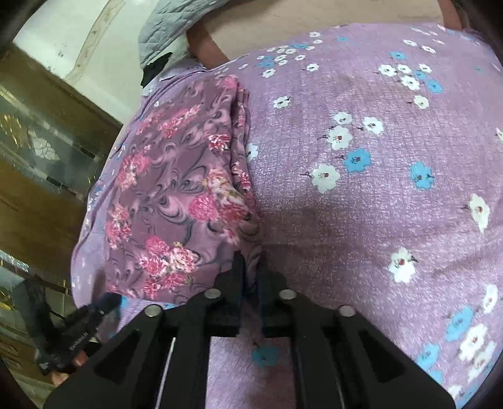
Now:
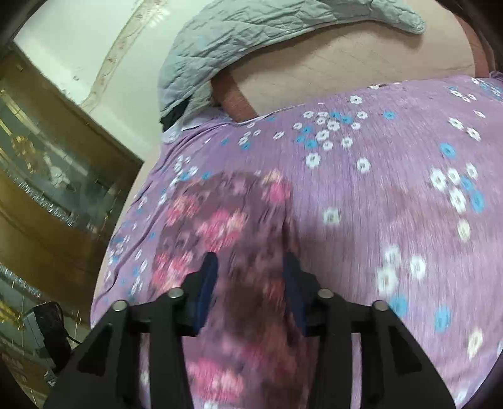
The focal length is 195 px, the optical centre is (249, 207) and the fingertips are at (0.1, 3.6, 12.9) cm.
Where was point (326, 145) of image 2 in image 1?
[282, 62]
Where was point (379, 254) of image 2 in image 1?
[328, 118]
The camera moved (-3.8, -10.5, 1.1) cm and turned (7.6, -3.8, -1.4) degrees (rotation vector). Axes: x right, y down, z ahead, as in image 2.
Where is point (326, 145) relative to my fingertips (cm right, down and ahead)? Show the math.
Match in image 1: (282, 62)
Lens distortion: too large to triangulate
Depth by eye: about 25.7 cm
Right of the camera: about 11.3 cm
Down from the camera: about -9.0 cm
Offset = (right, down, depth) - fingertips = (11.3, -9.0, 25.7) - (0.1, 3.6, 12.9) = (11.2, -12.6, 12.8) cm
Between the fingers? no
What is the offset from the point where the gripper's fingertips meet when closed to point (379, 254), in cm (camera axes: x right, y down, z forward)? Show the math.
Match in image 1: (328, 118)
Lens distortion: too large to triangulate
Depth by eye: about 15.2 cm
Right of the camera: about 12.5 cm
Down from the camera: about 4.4 cm
Offset = (right, down, depth) - fingertips = (12.5, 4.4, 15.2) - (0.1, 3.6, 12.9) = (12.4, 0.8, 2.3) cm
Between the fingers? no
